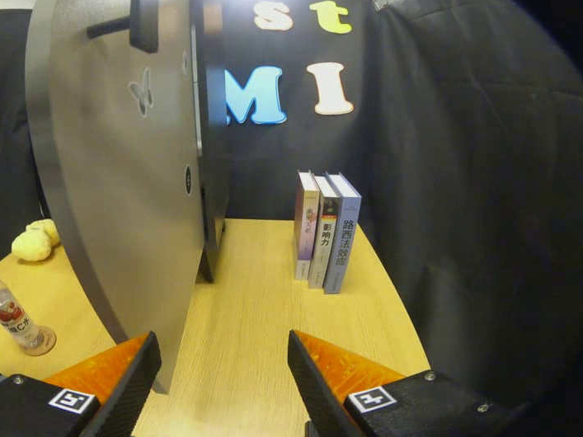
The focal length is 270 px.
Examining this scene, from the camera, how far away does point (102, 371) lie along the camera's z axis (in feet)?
0.25

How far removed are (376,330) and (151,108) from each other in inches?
20.44

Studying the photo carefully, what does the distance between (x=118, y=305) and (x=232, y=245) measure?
1.790ft

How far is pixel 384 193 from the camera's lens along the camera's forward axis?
3.272 feet

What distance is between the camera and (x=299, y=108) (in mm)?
923

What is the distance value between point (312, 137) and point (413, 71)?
0.58 m

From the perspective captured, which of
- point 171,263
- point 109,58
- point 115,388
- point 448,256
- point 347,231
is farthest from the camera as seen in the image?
point 448,256

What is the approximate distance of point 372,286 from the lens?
0.56m

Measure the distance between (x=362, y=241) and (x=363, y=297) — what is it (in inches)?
9.38

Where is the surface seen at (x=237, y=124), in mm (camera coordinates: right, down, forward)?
(-177, -386, 878)

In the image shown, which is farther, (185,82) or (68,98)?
(185,82)

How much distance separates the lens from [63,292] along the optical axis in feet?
1.32

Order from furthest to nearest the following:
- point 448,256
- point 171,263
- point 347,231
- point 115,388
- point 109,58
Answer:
point 448,256 → point 347,231 → point 171,263 → point 109,58 → point 115,388

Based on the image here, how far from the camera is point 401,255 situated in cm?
94.4

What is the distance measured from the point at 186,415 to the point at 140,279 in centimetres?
27.5

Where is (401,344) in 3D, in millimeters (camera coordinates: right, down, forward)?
(223, 255, 410)

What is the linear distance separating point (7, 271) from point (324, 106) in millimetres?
1261

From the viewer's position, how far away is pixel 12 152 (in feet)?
1.77

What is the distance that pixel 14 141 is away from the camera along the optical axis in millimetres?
534

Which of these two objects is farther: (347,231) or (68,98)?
(347,231)

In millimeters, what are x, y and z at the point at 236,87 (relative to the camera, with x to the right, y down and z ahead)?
(-177, -558, 863)

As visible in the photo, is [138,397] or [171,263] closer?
[138,397]

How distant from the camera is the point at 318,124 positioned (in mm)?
947
